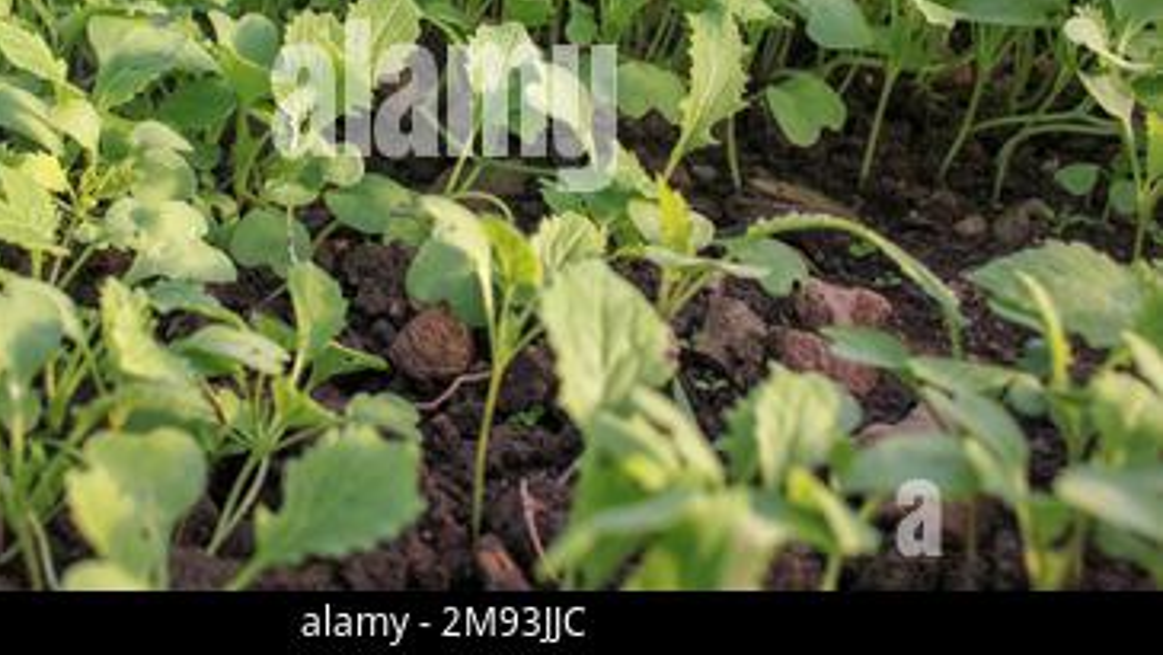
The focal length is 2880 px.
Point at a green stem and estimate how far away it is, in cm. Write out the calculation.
Location: (484, 442)
Opposite edges: (474, 535), (500, 356)
Apparent size = √((500 - 474)² + (535 - 356)²) = 181 px
Physical size ≈ 3.0 cm
Depth = focal length · physical size / apparent size = 2880 · 3.0 / 181 = 47.7 cm
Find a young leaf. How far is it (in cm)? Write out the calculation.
Location: (340, 500)
Opposite edges: (250, 560), (416, 452)
Apparent size = √((416 - 250)² + (560 - 452)²) = 198 px
Physical size ≈ 2.9 cm
Depth = focal length · physical size / apparent size = 2880 · 2.9 / 198 = 42.2 cm
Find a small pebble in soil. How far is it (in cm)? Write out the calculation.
Location: (841, 305)
Opposite edges: (793, 301), (893, 311)
Apparent size = √((893 - 793)² + (311 - 301)²) = 100 px
Physical size ≈ 1.9 cm
Depth = focal length · physical size / apparent size = 2880 · 1.9 / 100 = 54.7 cm
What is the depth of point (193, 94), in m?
0.56
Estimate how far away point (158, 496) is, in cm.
43.0
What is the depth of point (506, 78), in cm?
51.8
